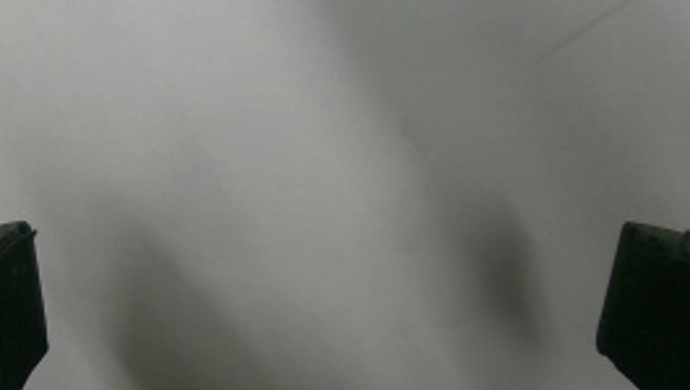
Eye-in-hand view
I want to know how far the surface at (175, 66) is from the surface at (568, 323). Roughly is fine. About 0.09m.
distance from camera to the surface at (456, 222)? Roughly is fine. About 0.12m.
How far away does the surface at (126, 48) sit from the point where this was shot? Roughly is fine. About 0.11m.
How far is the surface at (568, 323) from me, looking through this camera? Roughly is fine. About 0.12m.
